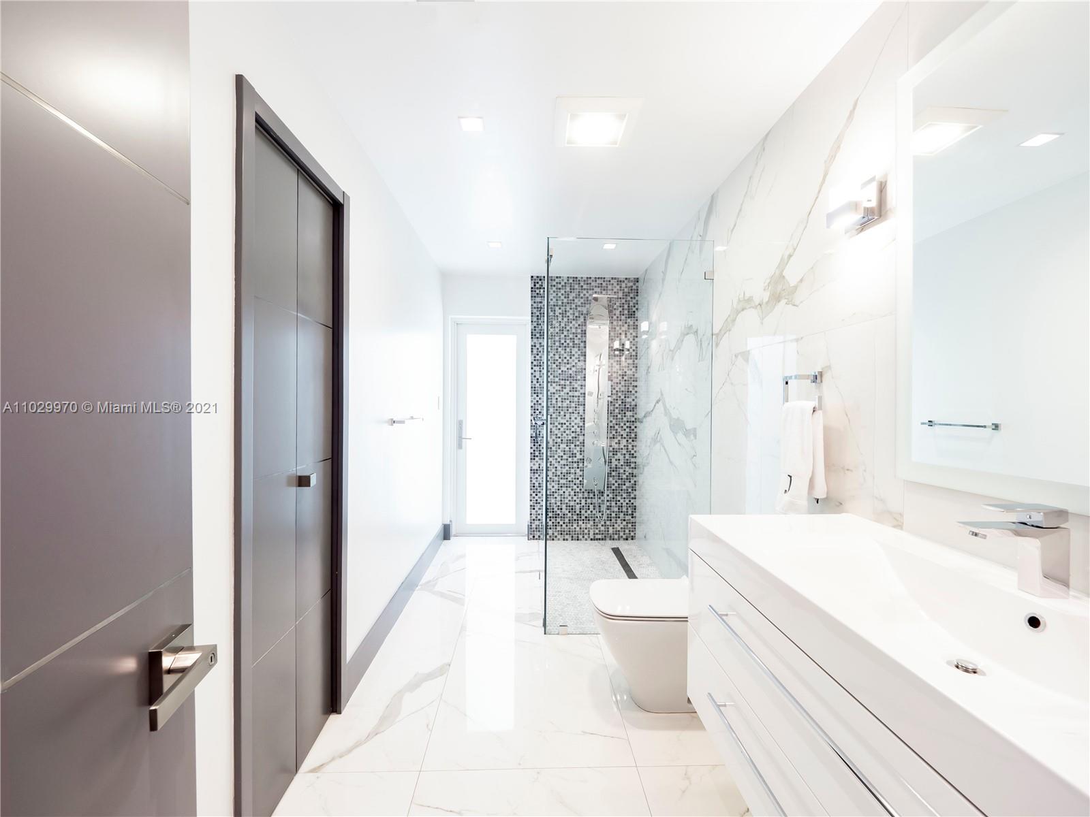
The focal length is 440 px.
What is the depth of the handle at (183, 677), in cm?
53.4
